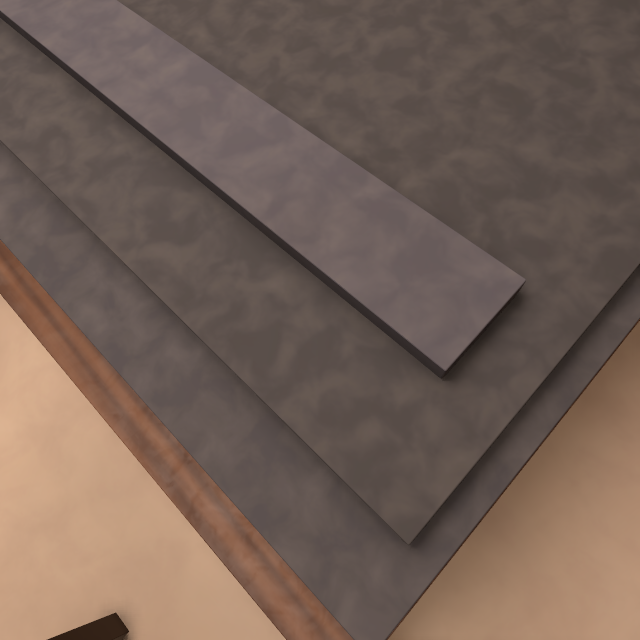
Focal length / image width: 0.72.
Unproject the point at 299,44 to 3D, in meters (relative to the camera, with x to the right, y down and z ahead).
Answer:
(-0.032, -0.428, 0.730)

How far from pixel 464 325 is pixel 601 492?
30.15 inches

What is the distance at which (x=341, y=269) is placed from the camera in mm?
537

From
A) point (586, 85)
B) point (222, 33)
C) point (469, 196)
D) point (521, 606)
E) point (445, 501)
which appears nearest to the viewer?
point (445, 501)

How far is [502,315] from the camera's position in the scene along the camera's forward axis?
0.532 m

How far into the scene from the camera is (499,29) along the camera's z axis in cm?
70.1

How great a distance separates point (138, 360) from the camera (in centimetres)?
58.9

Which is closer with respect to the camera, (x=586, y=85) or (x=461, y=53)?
(x=586, y=85)

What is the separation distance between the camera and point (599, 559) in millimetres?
956

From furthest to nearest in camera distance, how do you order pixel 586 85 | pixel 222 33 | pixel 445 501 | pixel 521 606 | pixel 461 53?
pixel 521 606
pixel 222 33
pixel 461 53
pixel 586 85
pixel 445 501

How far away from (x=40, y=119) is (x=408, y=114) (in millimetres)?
558

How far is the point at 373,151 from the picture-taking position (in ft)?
2.091

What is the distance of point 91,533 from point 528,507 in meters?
0.973

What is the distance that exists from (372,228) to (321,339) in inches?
5.66

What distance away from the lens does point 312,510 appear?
1.652 ft

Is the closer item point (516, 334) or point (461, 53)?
point (516, 334)

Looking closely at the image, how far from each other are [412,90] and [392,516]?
56.6 centimetres

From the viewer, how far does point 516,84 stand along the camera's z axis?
2.157ft

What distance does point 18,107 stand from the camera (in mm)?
738

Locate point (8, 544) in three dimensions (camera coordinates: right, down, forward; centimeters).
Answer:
(-71.6, 51.6, 108.0)

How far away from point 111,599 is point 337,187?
3.285ft

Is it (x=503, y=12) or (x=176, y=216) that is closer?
(x=176, y=216)

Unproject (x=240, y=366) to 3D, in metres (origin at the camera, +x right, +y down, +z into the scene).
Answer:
(-0.091, 0.053, 0.539)
